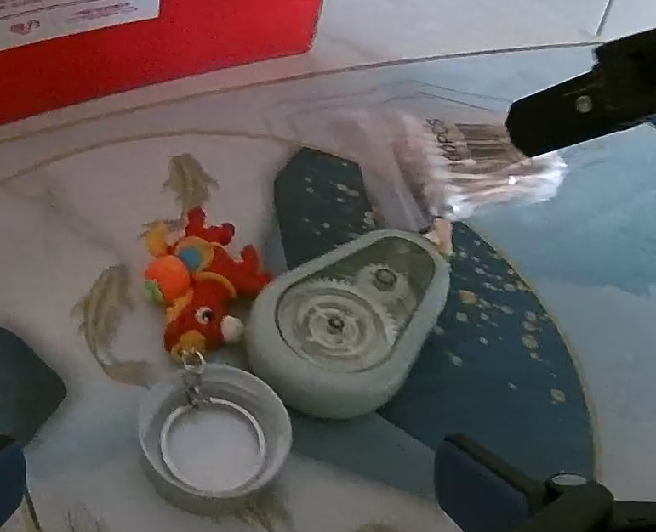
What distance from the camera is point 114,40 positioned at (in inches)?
10.20

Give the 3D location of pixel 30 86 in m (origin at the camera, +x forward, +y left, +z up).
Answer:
(0.248, 0.127, 0.080)

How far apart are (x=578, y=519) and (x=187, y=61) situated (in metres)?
0.27

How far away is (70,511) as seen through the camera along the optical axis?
0.485ft

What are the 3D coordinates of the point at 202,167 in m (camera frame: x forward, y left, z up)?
(0.256, 0.051, 0.041)

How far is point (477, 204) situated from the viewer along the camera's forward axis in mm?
266

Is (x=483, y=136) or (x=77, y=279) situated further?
(x=483, y=136)

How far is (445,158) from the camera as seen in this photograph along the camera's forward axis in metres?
0.26

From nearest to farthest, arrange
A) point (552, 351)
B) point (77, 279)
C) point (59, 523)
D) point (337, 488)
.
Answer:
point (59, 523) → point (337, 488) → point (77, 279) → point (552, 351)

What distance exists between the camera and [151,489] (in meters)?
0.16

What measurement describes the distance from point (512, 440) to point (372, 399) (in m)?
0.05

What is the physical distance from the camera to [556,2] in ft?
6.68

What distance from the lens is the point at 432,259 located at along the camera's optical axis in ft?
0.73

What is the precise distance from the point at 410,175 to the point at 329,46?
0.426 ft

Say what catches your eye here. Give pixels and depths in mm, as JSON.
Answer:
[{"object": "red cardboard box", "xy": [34, 19], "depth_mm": 226}, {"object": "red-orange plush keychain", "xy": [202, 275], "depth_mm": 198}, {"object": "round printed mat", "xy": [493, 359], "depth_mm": 217}, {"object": "grey bottle cap", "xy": [213, 448], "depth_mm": 165}]

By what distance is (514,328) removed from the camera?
230 mm

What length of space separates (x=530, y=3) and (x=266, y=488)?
1.628 feet

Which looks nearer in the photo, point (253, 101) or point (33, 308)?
point (33, 308)
